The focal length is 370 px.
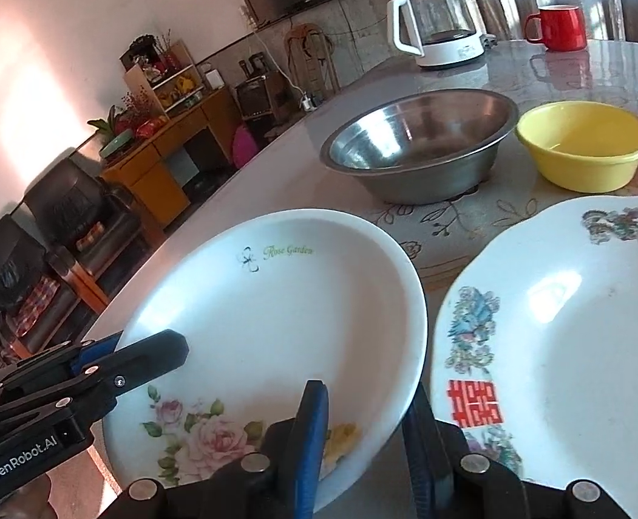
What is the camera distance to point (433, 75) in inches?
22.71

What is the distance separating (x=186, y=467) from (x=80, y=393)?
5.3cm

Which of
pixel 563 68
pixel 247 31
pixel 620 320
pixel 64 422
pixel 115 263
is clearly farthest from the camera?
pixel 115 263

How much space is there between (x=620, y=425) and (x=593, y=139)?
25.0cm

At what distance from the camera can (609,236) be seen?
153mm

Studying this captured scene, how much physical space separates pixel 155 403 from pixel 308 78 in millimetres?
2464

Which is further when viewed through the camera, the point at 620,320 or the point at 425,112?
the point at 425,112

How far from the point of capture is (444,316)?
5.92 inches

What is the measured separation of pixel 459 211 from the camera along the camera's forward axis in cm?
27.2

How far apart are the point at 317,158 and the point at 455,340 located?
363 millimetres

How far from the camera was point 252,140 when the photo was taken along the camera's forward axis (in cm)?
272.0

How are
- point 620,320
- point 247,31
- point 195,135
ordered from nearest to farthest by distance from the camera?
point 620,320 < point 247,31 < point 195,135

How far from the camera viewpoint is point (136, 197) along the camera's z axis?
2426 millimetres

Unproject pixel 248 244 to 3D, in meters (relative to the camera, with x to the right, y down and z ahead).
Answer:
(-0.037, -0.008, 0.192)

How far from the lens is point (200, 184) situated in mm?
3065

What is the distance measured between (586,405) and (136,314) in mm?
223

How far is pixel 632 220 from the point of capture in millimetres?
148

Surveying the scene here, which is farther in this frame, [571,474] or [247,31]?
[247,31]

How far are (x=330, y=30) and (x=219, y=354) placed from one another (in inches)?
92.99

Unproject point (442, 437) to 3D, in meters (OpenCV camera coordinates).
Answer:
(0.030, 0.044, 0.081)

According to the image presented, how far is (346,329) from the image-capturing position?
14.6 cm

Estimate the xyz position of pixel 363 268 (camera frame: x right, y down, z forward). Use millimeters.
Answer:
(18, 4, 152)

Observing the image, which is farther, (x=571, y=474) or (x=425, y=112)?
(x=425, y=112)
